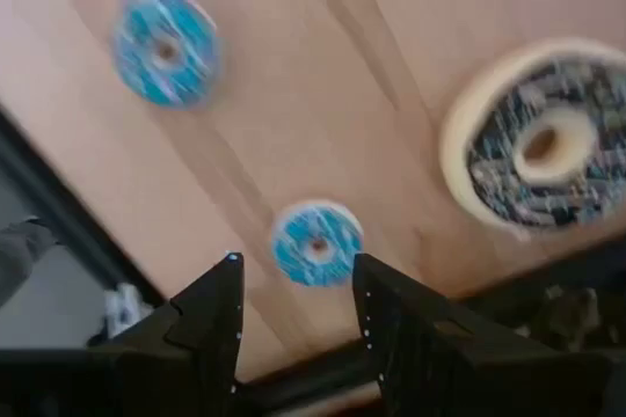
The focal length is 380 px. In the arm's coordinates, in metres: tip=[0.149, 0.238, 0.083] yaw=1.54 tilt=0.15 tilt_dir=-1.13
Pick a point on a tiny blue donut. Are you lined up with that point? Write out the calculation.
Tiny blue donut: pixel (314, 242)
Spot straight below the gripper: (314, 169)
Offset right in the image ~ 0.002 m
Offset up in the image ~ -0.035 m
Image right, in the arm's axes = (cos(yaw), sin(yaw)) = (cos(1.54), sin(1.54)) = (0.031, 1.000)
Image up, in the arm's axes = (-sin(yaw), cos(yaw)) = (-1.000, 0.031)
Move = offset right * image right + offset up * image up = 0.002 * (0.031, 1.000) + (-0.035) * (-1.000, 0.031) = (0.035, 0.001) m
Target = tip + move = (0.149, 0.238) + (0.035, 0.001) = (0.184, 0.239) m
Length of the move = sqrt(0.035**2 + 0.001**2) = 0.035 m
Lined up (within 0.02 m)? 0.035 >= 0.02, so no
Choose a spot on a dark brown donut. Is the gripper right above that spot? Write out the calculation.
Dark brown donut: pixel (544, 146)
Spot straight below the gripper: (314, 169)
Offset right in the image ~ 0.095 m
Offset up in the image ~ 0.021 m
Image right, in the arm's axes = (cos(yaw), sin(yaw)) = (cos(1.54), sin(1.54)) = (0.031, 1.000)
Image up, in the arm's axes = (-sin(yaw), cos(yaw)) = (-1.000, 0.031)
Move = offset right * image right + offset up * image up = 0.095 * (0.031, 1.000) + 0.021 * (-1.000, 0.031) = (-0.018, 0.096) m
Target = tip + move = (0.149, 0.238) + (-0.018, 0.096) = (0.131, 0.334) m
Length of the move = sqrt((-0.018)**2 + 0.096**2) = 0.098 m
Lined up (within 0.02 m)? 0.098 >= 0.02, so no
